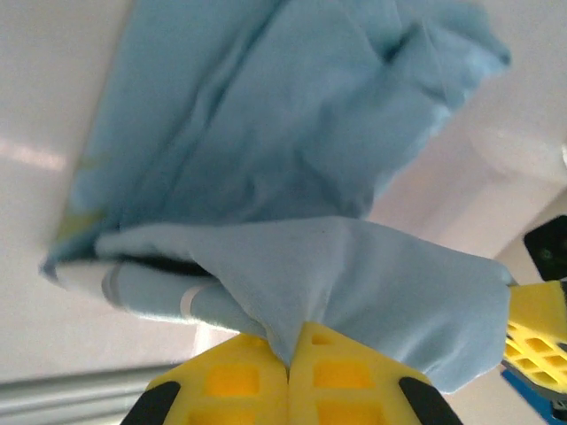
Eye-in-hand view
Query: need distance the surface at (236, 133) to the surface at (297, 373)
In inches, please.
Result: 5.9 inches
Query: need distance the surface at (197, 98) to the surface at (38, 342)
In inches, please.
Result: 7.5 inches
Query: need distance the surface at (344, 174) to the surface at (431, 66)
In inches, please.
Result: 3.4 inches
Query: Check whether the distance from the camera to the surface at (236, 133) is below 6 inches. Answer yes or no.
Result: No
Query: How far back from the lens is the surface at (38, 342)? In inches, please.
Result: 8.9 inches
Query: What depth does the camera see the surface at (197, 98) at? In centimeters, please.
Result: 17.0 centimeters
